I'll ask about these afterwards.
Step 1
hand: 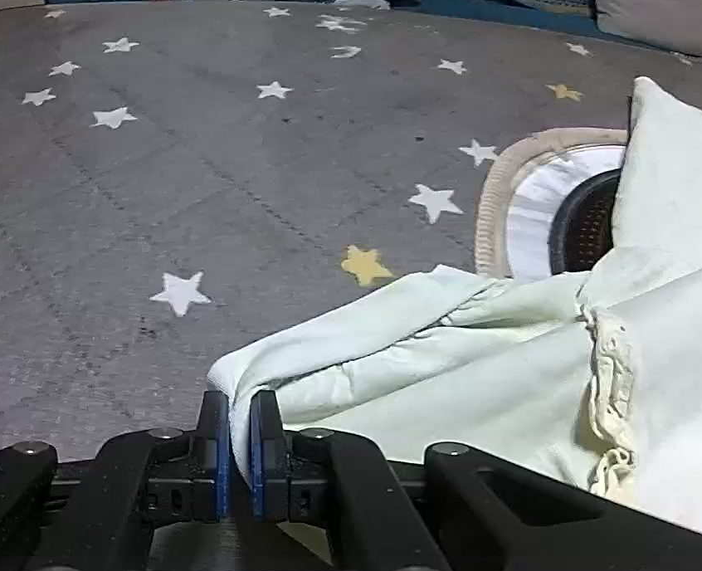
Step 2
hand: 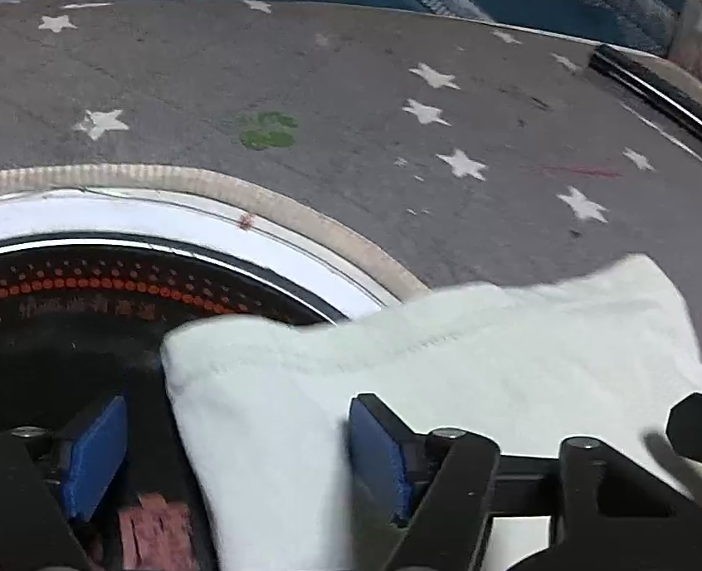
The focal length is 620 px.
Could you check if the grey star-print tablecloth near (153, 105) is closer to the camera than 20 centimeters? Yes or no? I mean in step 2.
No.
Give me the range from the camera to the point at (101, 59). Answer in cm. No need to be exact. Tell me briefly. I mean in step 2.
Looks like 29 centimeters.
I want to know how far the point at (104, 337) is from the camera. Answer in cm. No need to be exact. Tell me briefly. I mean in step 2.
Maybe 19 centimeters.
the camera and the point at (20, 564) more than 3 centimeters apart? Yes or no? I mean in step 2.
Yes.
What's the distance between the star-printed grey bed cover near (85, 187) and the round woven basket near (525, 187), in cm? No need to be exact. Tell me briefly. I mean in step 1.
Close to 23 centimeters.
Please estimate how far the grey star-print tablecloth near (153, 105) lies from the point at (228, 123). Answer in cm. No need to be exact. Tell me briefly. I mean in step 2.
They're about 4 centimeters apart.
